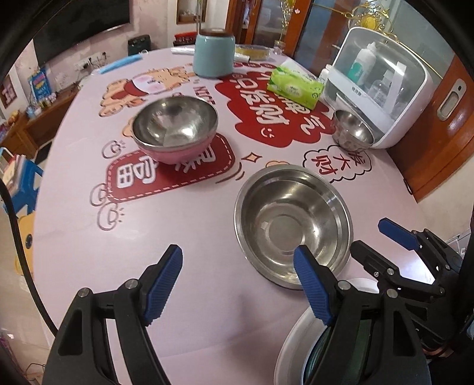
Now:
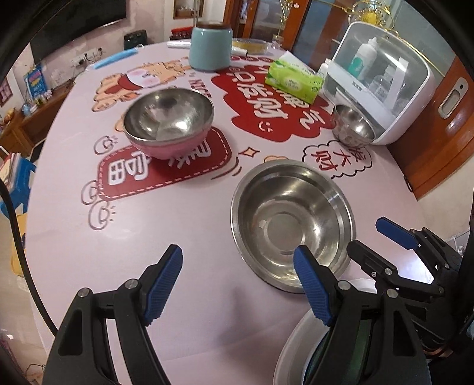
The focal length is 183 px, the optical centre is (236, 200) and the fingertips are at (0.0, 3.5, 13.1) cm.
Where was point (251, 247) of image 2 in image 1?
[253, 247]
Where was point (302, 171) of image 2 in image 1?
[301, 175]
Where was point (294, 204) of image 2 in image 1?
[294, 206]
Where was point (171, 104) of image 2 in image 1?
[178, 112]
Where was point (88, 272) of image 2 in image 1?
[94, 271]
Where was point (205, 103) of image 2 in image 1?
[210, 111]
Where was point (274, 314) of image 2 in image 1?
[274, 312]
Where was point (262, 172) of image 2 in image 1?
[263, 177]
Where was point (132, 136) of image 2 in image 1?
[141, 141]
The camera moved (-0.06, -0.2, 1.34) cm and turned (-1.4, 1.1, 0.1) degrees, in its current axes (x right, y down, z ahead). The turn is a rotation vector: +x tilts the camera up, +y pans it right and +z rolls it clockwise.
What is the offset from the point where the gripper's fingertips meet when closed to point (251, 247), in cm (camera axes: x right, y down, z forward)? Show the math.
In image 1: (253, 247)
Lens distortion: small
Without the rotation = (253, 247) rotated by (1.4, -1.1, -0.1) degrees = (249, 242)
Shift in y = 242 − 247 = -5 px, too small to triangulate
Estimated depth ≈ 18.8 cm
Right of the camera ≈ 1.6 cm
Down from the camera ≈ 5.0 cm
From the fingertips = (right, down, depth) − fingertips = (1.6, 5.0, 18.8) − (0.0, 3.5, 13.1) = (1.6, 1.5, 5.7) cm
Would the fingertips close on that exact spot? no
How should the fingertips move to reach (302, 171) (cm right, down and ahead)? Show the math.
In image 1: (301, 175)
Lens distortion: small
Without the rotation = (301, 175) rotated by (1.4, -1.1, -0.1) degrees = (297, 170)
Shift in x = 297 − 302 = -5 px, too small to triangulate
Estimated depth ≈ 21.3 cm
Right of the camera ≈ 8.1 cm
Down from the camera ≈ -3.7 cm
From the fingertips = (right, down, depth) − fingertips = (8.1, -3.7, 21.3) − (0.0, 3.5, 13.1) = (8.1, -7.2, 8.2) cm
Would the fingertips close on that exact spot? no
